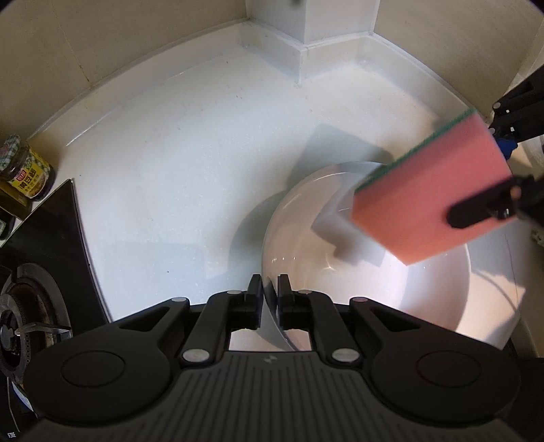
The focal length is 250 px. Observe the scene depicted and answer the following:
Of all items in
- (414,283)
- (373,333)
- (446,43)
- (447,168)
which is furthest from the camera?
(446,43)

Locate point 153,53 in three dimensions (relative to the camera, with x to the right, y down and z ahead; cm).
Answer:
(-18.1, -25.7, 29.3)

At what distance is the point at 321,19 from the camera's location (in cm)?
25.5

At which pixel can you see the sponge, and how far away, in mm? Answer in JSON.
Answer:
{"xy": [431, 190], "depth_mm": 118}

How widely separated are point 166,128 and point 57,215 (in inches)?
7.54

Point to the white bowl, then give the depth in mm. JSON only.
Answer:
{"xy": [373, 272], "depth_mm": 193}

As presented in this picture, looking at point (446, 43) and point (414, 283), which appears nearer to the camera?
point (414, 283)

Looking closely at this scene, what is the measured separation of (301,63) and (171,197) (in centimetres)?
24.6

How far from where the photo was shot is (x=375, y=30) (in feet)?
0.995

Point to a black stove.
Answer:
(44,272)

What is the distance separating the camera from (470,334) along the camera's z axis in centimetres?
18.8

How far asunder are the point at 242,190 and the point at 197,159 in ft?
0.228

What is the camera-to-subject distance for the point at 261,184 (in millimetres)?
262

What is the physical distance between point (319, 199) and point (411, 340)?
13.9cm

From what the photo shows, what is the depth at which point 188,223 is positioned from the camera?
0.247 meters

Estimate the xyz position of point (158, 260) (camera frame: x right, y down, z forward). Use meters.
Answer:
(-0.113, 0.037, 0.231)

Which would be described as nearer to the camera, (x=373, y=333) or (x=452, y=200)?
(x=373, y=333)

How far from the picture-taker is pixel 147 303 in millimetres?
214

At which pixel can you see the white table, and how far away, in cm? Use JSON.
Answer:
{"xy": [170, 177], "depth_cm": 26.9}

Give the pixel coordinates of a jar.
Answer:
(29,170)

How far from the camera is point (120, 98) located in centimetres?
31.3

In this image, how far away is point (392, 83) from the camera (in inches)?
12.95
